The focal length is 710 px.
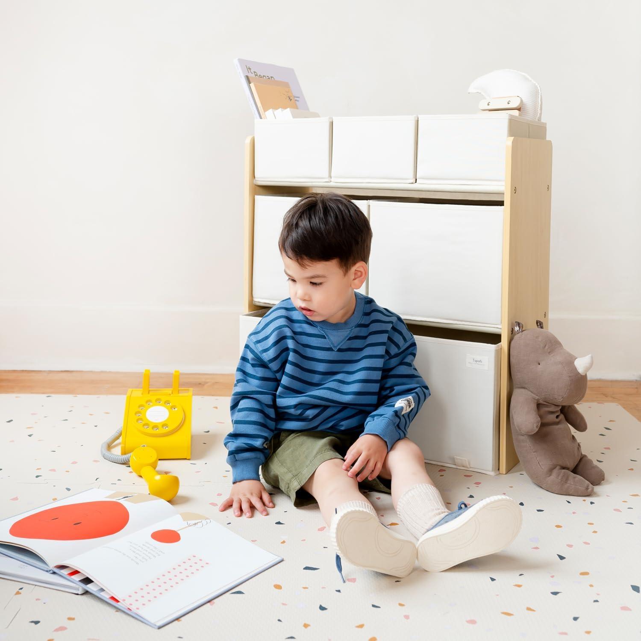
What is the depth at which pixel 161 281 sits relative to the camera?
2156 millimetres

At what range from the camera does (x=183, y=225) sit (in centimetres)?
212

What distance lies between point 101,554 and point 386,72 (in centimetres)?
151

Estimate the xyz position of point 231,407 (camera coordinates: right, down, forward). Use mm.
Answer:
(-167, 164, 1333)

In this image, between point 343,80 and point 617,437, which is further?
point 343,80

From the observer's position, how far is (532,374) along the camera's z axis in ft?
4.24

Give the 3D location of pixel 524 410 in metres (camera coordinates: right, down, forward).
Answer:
(0.37, 0.16, 1.28)

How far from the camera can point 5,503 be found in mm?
1215

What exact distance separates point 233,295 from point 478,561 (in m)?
1.29

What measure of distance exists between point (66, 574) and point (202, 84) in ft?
4.88

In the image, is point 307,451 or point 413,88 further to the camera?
point 413,88

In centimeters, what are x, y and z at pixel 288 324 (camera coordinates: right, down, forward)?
(-6, 1, 131)

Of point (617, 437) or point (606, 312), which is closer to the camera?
point (617, 437)

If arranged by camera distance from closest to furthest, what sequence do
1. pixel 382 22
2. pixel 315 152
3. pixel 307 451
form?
pixel 307 451 < pixel 315 152 < pixel 382 22

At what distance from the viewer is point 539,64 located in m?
1.94

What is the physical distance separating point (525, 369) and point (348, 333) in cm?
33

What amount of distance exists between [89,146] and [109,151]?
0.19 feet

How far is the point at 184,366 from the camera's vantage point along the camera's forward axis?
2188 mm

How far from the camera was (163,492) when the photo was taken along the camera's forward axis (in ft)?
4.05

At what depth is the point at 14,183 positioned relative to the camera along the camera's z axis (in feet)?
6.96

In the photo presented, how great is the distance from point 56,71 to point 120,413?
1041 millimetres

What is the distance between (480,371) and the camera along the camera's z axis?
1.35m

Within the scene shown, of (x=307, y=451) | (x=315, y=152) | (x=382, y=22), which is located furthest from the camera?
(x=382, y=22)
